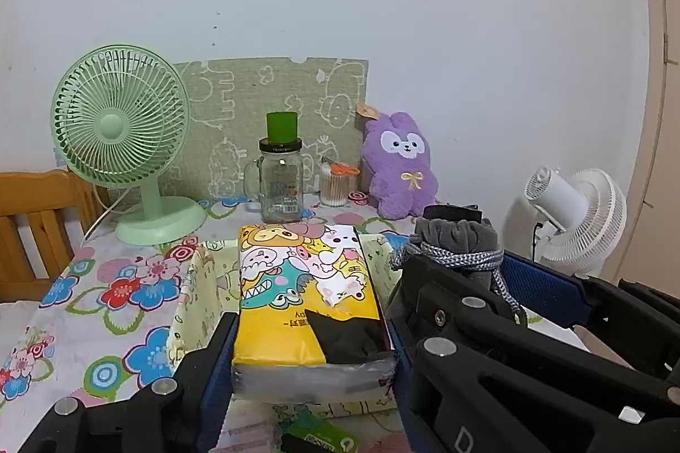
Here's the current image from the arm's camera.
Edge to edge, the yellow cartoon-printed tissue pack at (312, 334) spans 4.4 cm.
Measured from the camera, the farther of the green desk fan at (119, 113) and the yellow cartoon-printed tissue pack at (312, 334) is the green desk fan.
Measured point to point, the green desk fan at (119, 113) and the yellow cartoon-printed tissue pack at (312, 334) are 43.1 cm apart.
